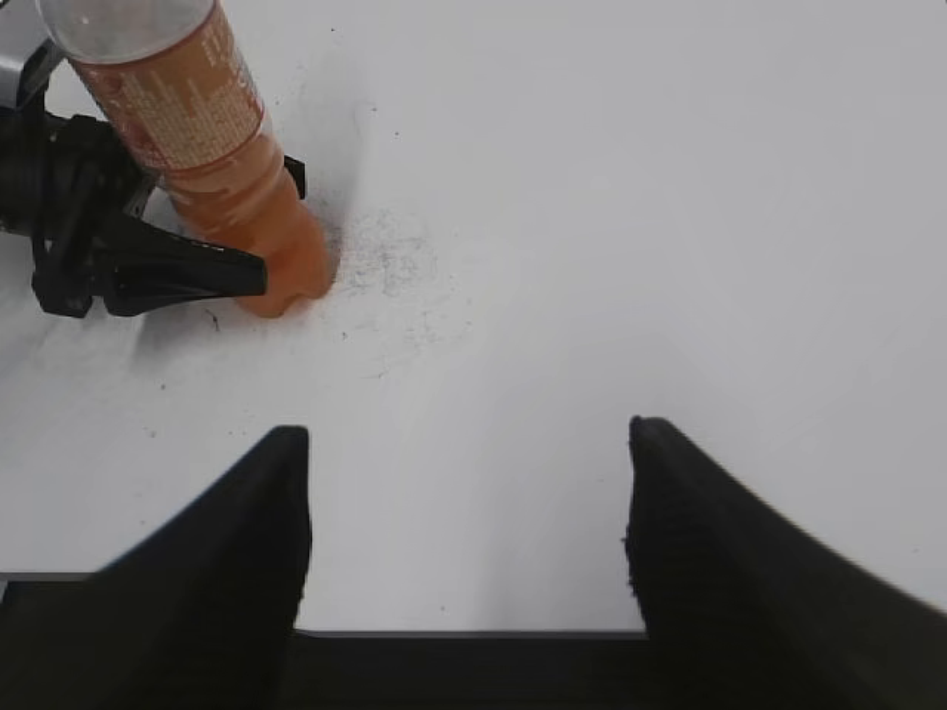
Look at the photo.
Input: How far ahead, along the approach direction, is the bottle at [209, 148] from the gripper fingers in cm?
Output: About 19.8 cm.
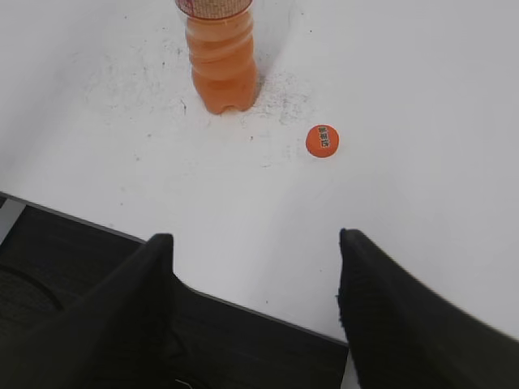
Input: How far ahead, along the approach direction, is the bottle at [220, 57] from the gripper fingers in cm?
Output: About 22.4 cm.
